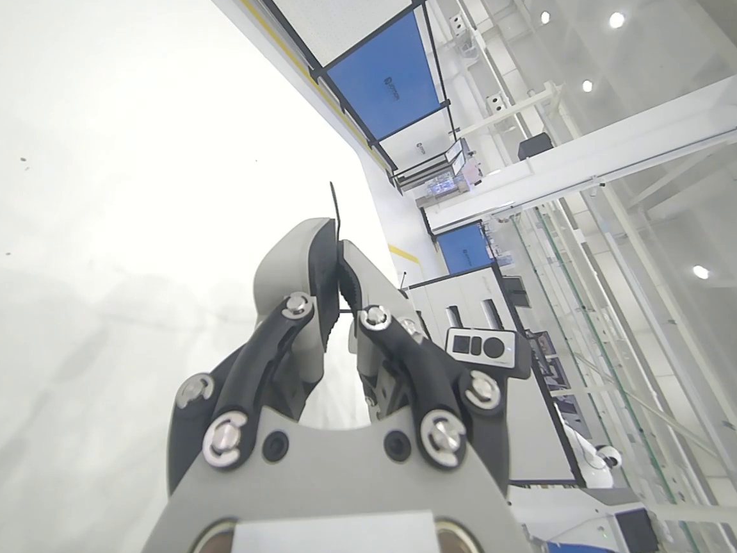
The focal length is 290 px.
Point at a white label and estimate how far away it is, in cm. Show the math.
Pixel: (385, 535)
Edges: (234, 535), (435, 535)
Size in the image = 435 − 234 = 201 px
True size ≈ 3.4 cm
Distance from the camera = focal length × true size ÷ size in the image = 290 × 3.4 ÷ 201 = 4.9 cm
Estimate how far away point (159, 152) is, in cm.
21.8
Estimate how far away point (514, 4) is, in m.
4.360
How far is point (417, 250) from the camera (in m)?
3.523
